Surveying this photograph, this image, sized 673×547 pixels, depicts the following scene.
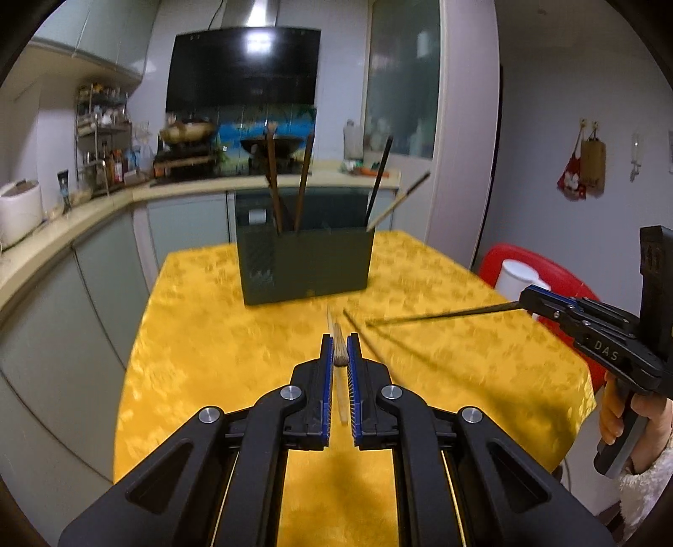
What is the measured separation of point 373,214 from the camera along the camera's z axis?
114.7cm

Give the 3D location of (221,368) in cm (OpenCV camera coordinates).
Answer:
(-13.4, 10.4, 27.0)

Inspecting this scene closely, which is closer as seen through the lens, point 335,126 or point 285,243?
point 285,243

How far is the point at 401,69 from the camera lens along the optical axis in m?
0.92

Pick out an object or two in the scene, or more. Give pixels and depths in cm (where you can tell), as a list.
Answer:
- light wooden chopstick (340, 358)
- kitchen counter (84, 214)
- yellow table (219, 328): 33.1 cm
- dark green utensil holder (304, 264): 37.8 cm

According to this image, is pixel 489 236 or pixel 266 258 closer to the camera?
pixel 266 258

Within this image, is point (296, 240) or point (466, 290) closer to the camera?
point (296, 240)

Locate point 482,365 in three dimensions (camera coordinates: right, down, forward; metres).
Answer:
(0.195, 0.115, 0.294)

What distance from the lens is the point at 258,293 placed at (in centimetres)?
37.5

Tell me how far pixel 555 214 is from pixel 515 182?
482 millimetres

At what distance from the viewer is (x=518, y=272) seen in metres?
0.64

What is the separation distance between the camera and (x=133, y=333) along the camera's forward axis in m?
0.79

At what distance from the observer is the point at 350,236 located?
0.38m

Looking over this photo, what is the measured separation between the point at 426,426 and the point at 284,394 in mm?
45

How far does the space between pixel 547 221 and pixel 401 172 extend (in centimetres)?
142.1

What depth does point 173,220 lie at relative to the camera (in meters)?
0.89

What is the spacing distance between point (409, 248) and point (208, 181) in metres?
0.80

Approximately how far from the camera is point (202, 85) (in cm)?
94.2
